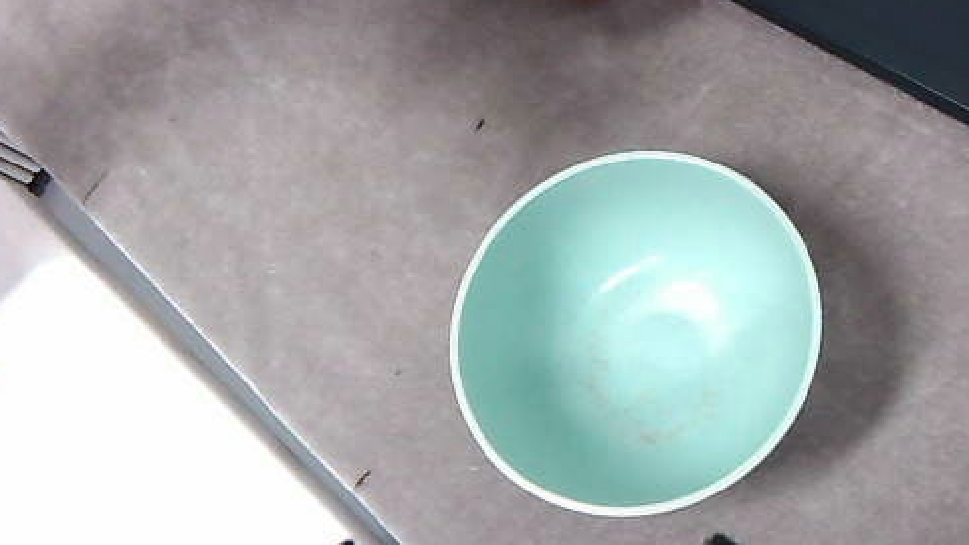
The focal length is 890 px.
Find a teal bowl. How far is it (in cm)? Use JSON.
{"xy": [639, 312], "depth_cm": 33.7}
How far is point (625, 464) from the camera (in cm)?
31.4
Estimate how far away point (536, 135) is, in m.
0.38
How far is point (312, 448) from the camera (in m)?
0.37
